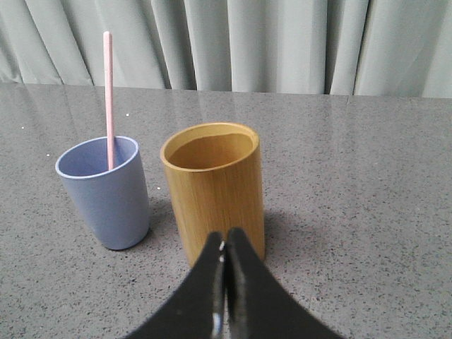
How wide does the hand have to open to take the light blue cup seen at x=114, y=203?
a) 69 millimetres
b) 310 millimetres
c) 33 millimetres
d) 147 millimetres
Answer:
a)
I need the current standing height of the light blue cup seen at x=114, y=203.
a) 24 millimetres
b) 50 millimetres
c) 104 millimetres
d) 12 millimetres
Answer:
c)
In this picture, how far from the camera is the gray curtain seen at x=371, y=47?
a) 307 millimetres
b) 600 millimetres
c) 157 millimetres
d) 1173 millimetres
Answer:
b)
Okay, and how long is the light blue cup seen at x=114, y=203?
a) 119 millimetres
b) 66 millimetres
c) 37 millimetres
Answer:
a)
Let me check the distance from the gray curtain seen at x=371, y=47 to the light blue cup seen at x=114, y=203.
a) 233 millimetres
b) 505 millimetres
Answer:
b)
